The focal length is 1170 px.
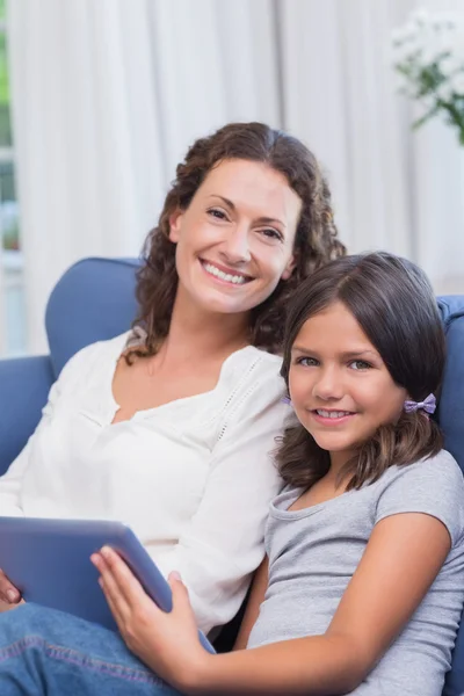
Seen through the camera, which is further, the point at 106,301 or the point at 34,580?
the point at 106,301

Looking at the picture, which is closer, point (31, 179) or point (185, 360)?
point (185, 360)

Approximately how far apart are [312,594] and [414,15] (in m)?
2.07

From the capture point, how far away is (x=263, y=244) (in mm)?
1773

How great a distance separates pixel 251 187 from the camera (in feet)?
5.79

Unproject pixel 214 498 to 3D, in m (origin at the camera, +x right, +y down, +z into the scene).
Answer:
(-0.02, 0.21, 1.60)

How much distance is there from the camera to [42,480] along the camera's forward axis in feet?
6.03

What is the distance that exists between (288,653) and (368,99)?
253 centimetres

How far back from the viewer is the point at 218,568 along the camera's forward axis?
157 centimetres

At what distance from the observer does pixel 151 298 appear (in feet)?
6.70

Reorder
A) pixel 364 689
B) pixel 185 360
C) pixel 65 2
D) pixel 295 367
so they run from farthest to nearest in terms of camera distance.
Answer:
pixel 65 2
pixel 185 360
pixel 295 367
pixel 364 689

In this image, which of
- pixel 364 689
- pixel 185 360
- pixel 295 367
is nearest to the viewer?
pixel 364 689

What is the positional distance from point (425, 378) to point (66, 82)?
237 centimetres

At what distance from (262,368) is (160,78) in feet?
6.96

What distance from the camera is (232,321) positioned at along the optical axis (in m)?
1.85

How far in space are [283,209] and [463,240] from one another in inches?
72.3

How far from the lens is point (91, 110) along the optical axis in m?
3.61

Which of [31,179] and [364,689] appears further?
[31,179]

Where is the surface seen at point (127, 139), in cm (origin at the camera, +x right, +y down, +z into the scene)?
(-33, -65, 361)

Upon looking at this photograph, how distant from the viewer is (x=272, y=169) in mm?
1775

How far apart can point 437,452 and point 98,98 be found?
239 cm

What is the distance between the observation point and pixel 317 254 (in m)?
1.84

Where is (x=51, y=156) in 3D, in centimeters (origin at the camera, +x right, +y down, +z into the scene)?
(-56, -60, 363)
